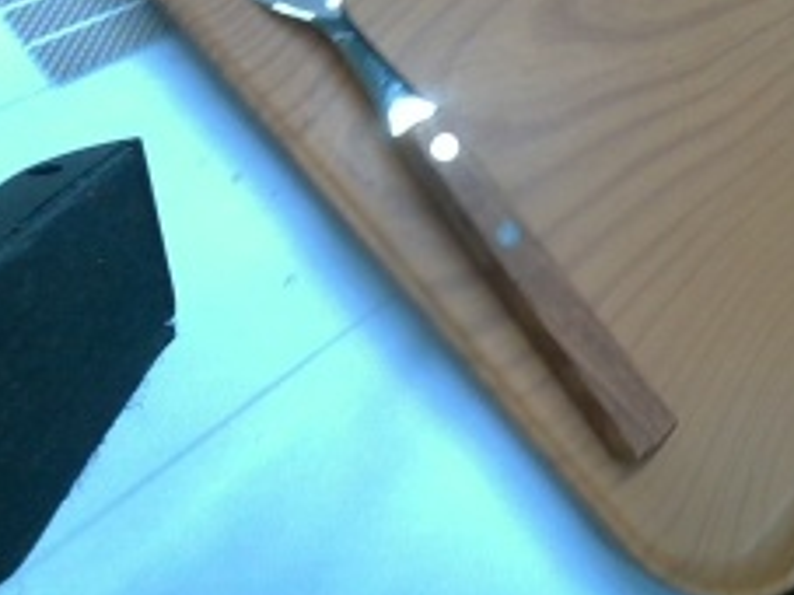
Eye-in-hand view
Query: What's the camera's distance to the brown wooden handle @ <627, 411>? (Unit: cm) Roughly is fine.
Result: Around 19cm
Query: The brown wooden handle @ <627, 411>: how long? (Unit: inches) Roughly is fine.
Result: Around 4in
